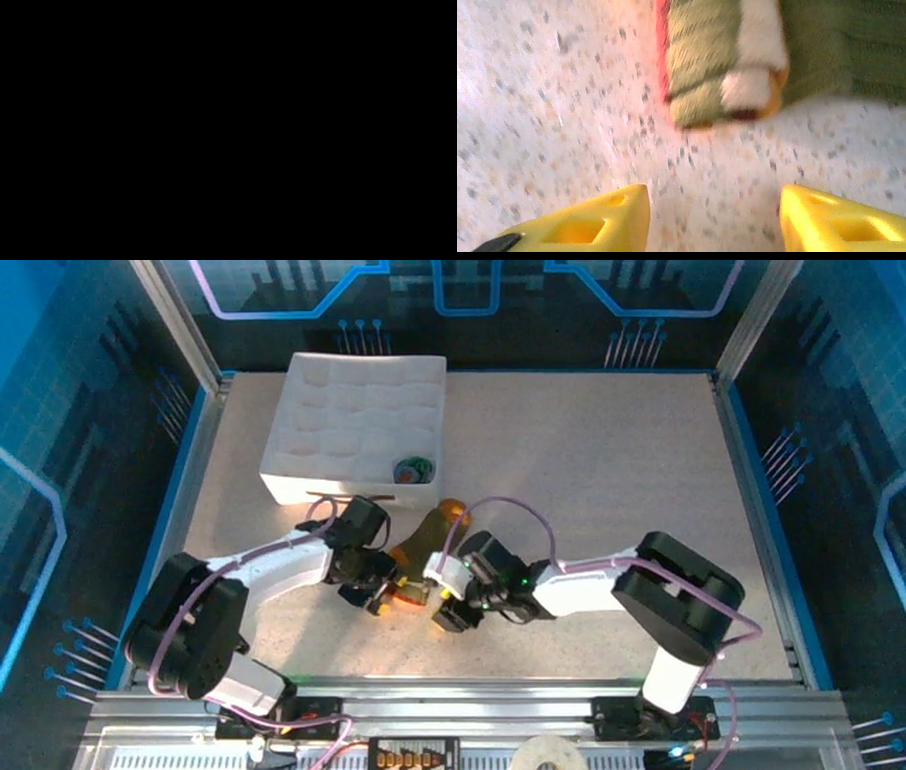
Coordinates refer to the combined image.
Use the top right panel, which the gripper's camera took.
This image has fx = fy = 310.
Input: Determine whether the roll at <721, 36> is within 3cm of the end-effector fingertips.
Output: No.
